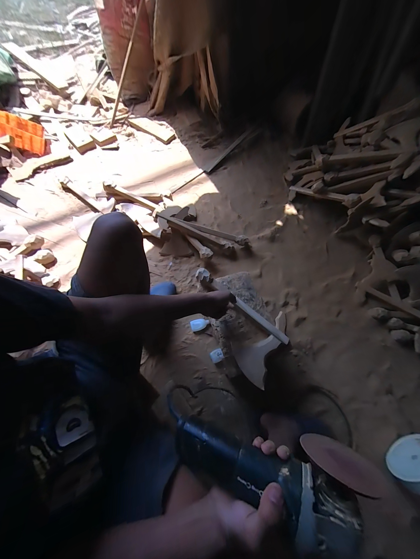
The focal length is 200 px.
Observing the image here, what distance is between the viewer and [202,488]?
342 mm

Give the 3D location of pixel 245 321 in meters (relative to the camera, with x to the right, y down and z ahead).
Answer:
(0.123, 0.145, 0.682)

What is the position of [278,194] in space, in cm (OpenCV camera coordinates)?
(41.1, -50.8, 118.4)

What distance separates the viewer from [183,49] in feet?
3.134

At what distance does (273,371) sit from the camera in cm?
80.3

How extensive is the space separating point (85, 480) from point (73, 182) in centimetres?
119.2

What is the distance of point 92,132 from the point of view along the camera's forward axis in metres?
1.159

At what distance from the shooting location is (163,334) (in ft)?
2.554

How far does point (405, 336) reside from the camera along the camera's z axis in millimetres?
845

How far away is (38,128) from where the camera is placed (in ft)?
3.492

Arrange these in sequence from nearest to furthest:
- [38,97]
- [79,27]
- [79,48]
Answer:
[38,97]
[79,48]
[79,27]

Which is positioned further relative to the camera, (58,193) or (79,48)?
(79,48)

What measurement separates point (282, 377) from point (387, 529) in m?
0.524

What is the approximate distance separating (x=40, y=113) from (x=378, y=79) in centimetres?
184.8

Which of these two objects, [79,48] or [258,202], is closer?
[258,202]

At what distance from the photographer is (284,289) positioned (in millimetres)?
926

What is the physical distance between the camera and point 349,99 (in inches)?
43.25

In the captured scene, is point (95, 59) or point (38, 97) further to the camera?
point (95, 59)

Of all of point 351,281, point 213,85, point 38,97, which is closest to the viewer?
point 351,281

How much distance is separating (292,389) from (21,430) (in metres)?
0.823

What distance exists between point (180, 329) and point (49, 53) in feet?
6.836

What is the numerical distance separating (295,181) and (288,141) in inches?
13.44

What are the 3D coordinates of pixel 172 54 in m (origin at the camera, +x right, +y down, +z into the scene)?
(-0.186, -1.114, 0.975)
